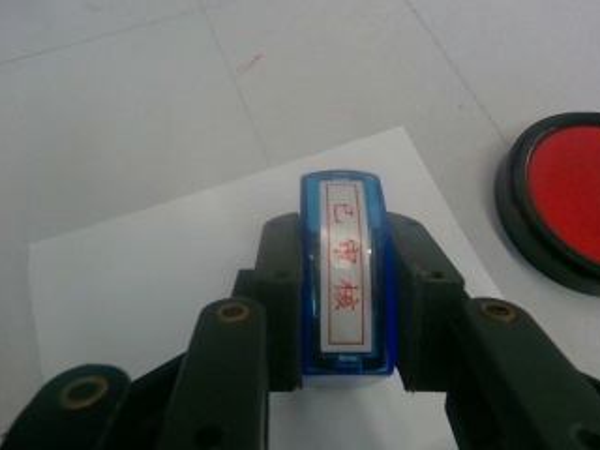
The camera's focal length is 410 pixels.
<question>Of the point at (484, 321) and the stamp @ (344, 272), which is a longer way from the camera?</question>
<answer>That would be the stamp @ (344, 272).</answer>
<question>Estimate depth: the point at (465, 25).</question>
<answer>0.19 metres.</answer>
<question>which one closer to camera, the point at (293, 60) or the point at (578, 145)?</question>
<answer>It looks like the point at (578, 145) is nearer.</answer>
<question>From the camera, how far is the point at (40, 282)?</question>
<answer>Its depth is about 0.14 metres.</answer>
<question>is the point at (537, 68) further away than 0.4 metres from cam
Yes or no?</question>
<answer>No.</answer>
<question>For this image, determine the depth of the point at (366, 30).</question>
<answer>About 0.19 metres.</answer>
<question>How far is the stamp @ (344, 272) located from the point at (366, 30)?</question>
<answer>Roughly 0.14 metres in a straight line.</answer>
